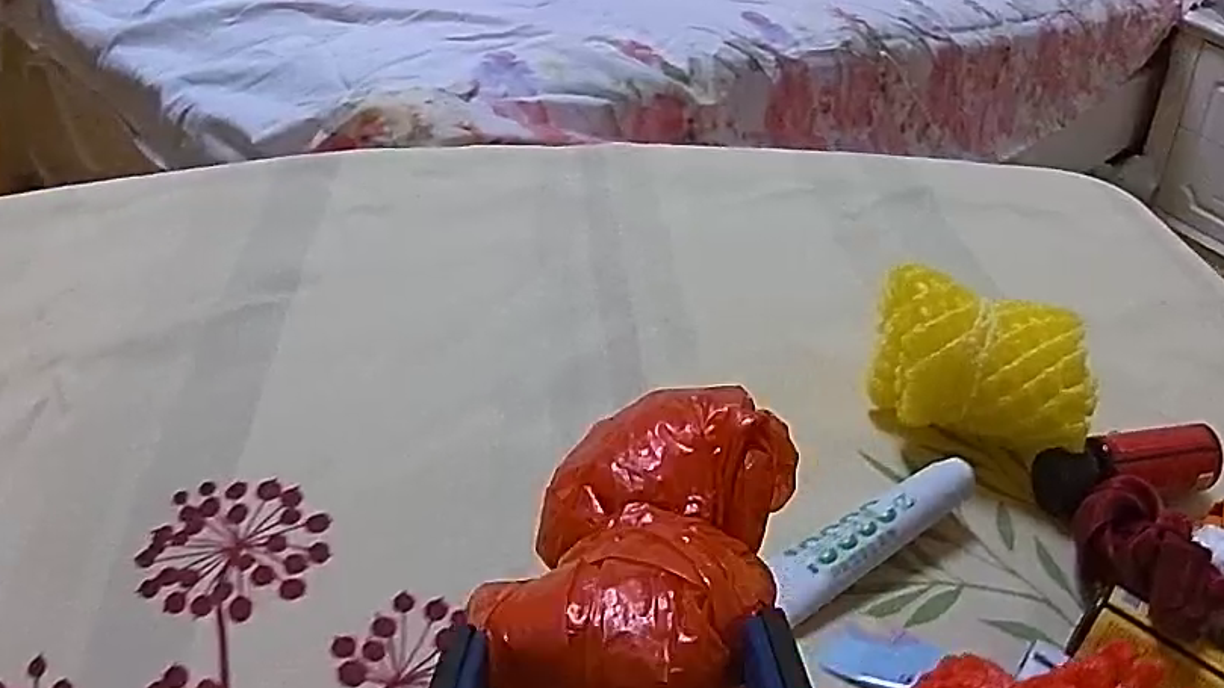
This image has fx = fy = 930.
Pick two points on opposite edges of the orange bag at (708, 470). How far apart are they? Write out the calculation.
True span ≈ 4.4 cm
Edges: (551, 481), (795, 464)
Span in pixels = √((795 − 551)² + (481 − 464)²) = 245 px
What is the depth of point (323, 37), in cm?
62.1
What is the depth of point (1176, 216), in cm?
155.4
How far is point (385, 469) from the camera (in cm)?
27.0
